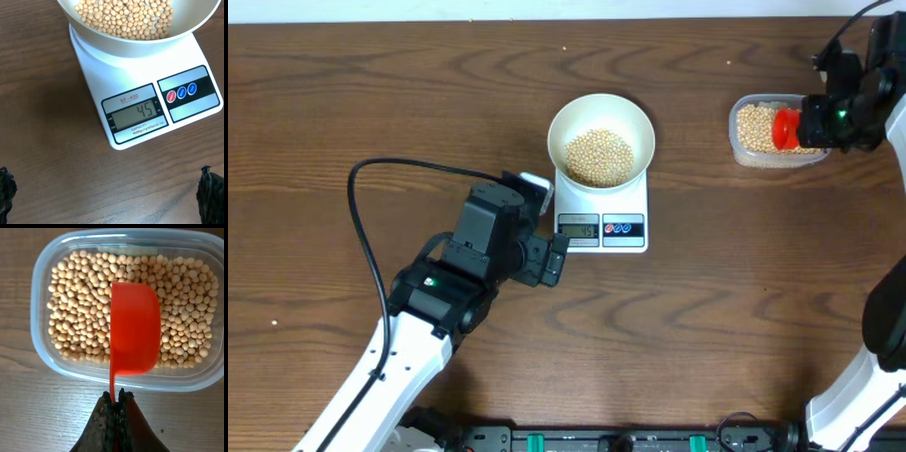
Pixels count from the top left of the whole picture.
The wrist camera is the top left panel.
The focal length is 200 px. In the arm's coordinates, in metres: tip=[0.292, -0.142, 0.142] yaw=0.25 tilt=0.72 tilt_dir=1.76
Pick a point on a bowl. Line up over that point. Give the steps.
Bowl: pixel (139, 28)
Spot straight below the gripper: (100, 173)
Error right in the picture ≈ 0.042 m
Error up in the picture ≈ 0.163 m
Picture right, in the arm's axes = (cos(yaw), sin(yaw)) = (cos(0.25), sin(0.25)) = (0.969, 0.247)
Picture up, in the arm's axes = (-sin(yaw), cos(yaw)) = (-0.247, 0.969)
Move = error right * picture right + error up * picture up = 0.042 * (0.969, 0.247) + 0.163 * (-0.247, 0.969) = (0.000, 0.168) m
Goal = tip + move = (0.292, -0.142) + (0.000, 0.168) = (0.292, 0.026) m
Length of the move = sqrt(0.000^2 + 0.168^2) = 0.168 m
Already lined up (within 0.02 m)? 0.168 >= 0.02, so no
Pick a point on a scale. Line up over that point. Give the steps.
Scale: pixel (147, 106)
Spot straight below the gripper: (100, 173)
Error right in the picture ≈ 0.054 m
Error up in the picture ≈ 0.078 m
Picture right, in the arm's axes = (cos(yaw), sin(yaw)) = (cos(0.25), sin(0.25)) = (0.969, 0.247)
Picture up, in the arm's axes = (-sin(yaw), cos(yaw)) = (-0.247, 0.969)
Move = error right * picture right + error up * picture up = 0.054 * (0.969, 0.247) + 0.078 * (-0.247, 0.969) = (0.033, 0.089) m
Goal = tip + move = (0.292, -0.142) + (0.033, 0.089) = (0.325, -0.053) m
Length of the move = sqrt(0.033^2 + 0.089^2) = 0.095 m
Already lined up (within 0.02 m)? 0.095 >= 0.02, so no
